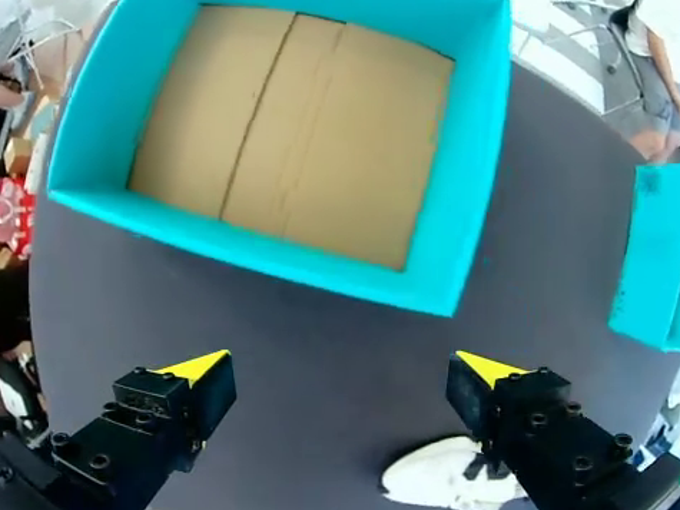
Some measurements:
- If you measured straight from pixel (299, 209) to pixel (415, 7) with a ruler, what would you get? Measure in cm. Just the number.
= 26.0
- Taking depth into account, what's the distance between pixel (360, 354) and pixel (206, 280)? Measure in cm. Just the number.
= 20.2
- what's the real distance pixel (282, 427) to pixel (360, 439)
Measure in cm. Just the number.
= 10.8
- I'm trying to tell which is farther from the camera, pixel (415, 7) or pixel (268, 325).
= pixel (268, 325)
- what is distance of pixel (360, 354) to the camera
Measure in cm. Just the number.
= 35.1
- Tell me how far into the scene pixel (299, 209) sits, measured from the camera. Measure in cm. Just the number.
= 32.2
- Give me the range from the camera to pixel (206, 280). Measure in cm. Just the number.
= 33.2
